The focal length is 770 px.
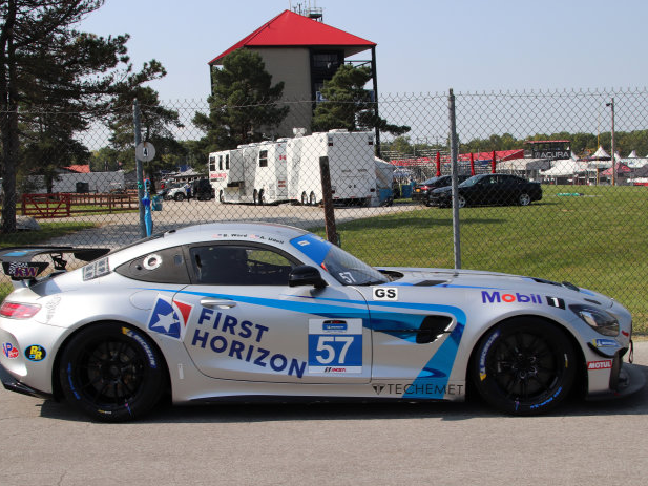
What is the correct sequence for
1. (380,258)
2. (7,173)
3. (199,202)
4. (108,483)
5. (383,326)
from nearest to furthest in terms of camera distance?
(108,483)
(383,326)
(380,258)
(7,173)
(199,202)

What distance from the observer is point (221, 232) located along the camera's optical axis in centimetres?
553

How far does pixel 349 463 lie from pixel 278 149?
2812cm

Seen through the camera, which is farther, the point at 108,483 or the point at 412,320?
the point at 412,320

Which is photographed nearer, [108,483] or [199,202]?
[108,483]

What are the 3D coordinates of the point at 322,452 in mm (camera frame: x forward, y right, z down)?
(4448, -6, 1217)

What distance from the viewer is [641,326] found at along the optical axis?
25.5 feet

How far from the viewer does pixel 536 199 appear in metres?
27.8

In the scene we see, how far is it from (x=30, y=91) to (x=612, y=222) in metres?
18.1

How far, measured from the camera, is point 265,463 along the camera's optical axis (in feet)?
14.1

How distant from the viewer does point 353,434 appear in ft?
15.7

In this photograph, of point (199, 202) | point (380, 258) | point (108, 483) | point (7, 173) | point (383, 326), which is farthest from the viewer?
point (199, 202)

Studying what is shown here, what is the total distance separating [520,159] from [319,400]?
41.6 meters

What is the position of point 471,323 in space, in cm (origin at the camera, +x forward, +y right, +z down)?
(503, 96, 53)

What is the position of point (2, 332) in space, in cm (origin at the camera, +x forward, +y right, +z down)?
(537, -225, 63)

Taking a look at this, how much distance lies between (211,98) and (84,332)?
44435 millimetres

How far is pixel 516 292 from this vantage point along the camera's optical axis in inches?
204

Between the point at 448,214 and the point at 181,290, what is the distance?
53.4ft

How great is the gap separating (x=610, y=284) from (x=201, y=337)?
26.3 feet

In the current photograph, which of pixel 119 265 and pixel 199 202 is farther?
pixel 199 202

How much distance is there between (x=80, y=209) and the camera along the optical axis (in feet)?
106

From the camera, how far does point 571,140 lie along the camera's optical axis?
10.4m

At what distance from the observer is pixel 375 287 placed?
5.28 meters
